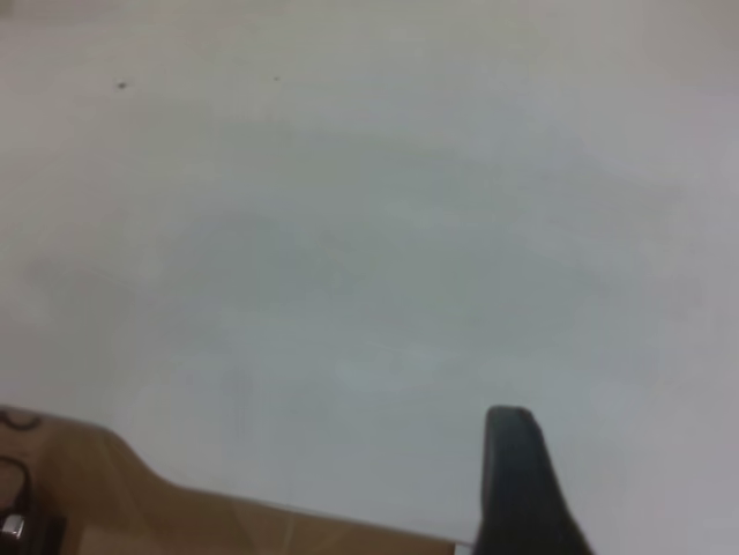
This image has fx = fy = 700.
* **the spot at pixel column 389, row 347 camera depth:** 44.3 centimetres
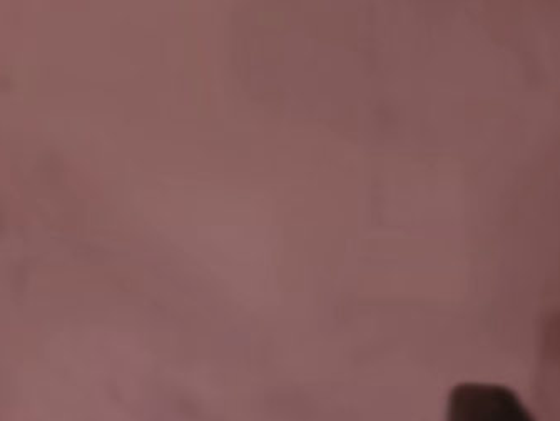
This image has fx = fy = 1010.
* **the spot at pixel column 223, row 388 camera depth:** 17.5 centimetres
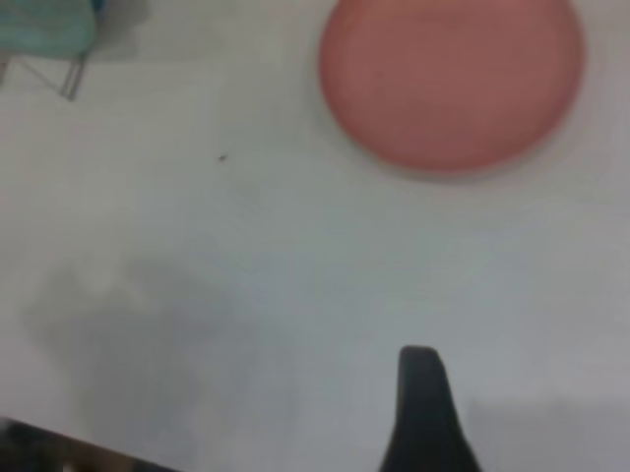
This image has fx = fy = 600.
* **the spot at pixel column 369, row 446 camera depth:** 41.2 centimetres
